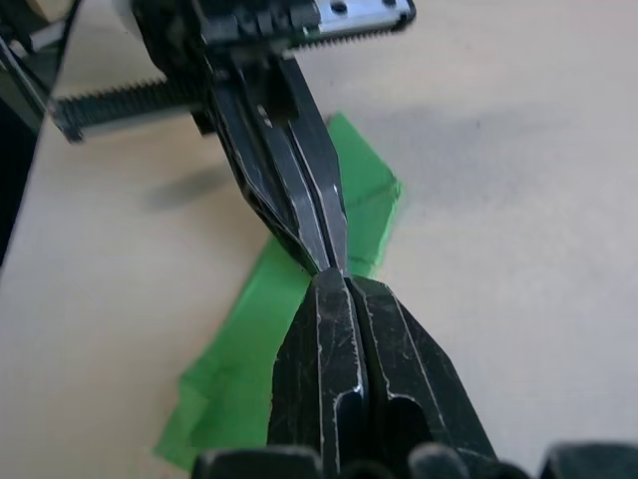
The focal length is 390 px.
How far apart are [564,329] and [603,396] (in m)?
0.019

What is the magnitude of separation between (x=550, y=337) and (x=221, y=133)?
0.373 ft

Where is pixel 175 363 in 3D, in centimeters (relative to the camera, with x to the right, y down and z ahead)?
(-4.4, 3.9, 11.8)

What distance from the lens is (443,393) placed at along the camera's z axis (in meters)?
0.061

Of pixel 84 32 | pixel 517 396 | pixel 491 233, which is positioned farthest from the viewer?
pixel 84 32

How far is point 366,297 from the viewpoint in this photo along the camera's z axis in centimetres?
8.0

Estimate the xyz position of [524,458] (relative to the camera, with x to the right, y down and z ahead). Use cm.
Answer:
(5.1, 5.5, 9.5)

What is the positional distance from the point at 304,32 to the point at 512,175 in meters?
0.092

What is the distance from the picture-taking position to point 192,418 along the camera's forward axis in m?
0.109

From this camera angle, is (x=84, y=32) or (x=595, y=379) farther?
(x=84, y=32)

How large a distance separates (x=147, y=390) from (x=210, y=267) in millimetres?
44

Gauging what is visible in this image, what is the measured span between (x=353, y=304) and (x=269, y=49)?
0.255 feet

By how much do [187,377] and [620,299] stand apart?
0.429 ft

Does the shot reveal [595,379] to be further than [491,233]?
No

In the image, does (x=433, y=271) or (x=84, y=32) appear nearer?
(x=433, y=271)

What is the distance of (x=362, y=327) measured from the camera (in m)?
0.071

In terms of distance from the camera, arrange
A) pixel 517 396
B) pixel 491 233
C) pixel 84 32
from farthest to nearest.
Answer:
pixel 84 32
pixel 491 233
pixel 517 396

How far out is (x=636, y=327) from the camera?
0.109 m

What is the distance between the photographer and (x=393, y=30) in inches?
4.94

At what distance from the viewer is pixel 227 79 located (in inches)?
4.64

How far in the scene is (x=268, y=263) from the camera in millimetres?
135

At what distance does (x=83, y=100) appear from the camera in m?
0.122

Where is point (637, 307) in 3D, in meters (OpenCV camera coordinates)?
(0.093, 0.021, 0.112)
